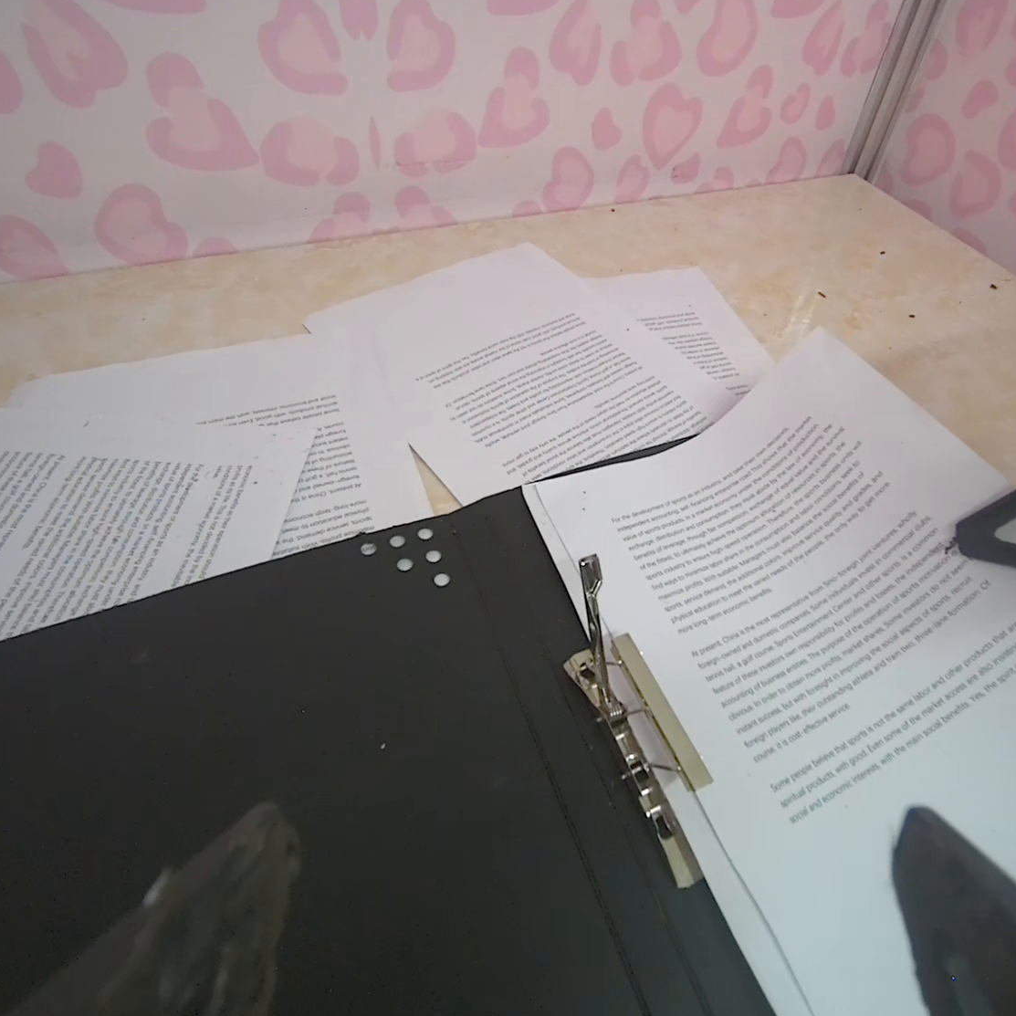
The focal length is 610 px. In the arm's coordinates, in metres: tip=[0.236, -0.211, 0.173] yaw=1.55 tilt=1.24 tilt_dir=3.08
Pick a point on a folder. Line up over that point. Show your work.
Folder: at (208, 750)
Spot straight below the gripper: (524, 1007)
Gap right in the image ≈ -0.134 m
Gap up in the image ≈ 0.077 m
Image right, in the arm's axes = (cos(yaw), sin(yaw)) = (cos(1.55), sin(1.55)) = (0.021, 1.000)
Image up, in the arm's axes = (-sin(yaw), cos(yaw)) = (-1.000, 0.021)
Move = gap right × image right + gap up × image up = -0.134 × (0.021, 1.000) + 0.077 × (-1.000, 0.021) = (-0.080, -0.132) m
Goal = tip + move = (0.236, -0.211) + (-0.080, -0.132) = (0.156, -0.343) m
Distance to move = √((-0.080)² + (-0.132)²) = 0.154 m
Lined up to begin with (within 0.02 m)? 0.154 ≥ 0.02, so no
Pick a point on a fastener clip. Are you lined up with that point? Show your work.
Fastener clip: at (634, 732)
Spot straight below the gripper: (524, 1007)
Gap right in the image ≈ 0.043 m
Gap up in the image ≈ 0.091 m
Image right, in the arm's axes = (cos(yaw), sin(yaw)) = (cos(1.55), sin(1.55)) = (0.021, 1.000)
Image up, in the arm's axes = (-sin(yaw), cos(yaw)) = (-1.000, 0.021)
Move = gap right × image right + gap up × image up = 0.043 × (0.021, 1.000) + 0.091 × (-1.000, 0.021) = (-0.090, 0.045) m
Goal = tip + move = (0.236, -0.211) + (-0.090, 0.045) = (0.146, -0.166) m
Distance to move = √((-0.090)² + 0.045²) = 0.101 m
Lined up (within 0.02 m)? 0.101 ≥ 0.02, so no
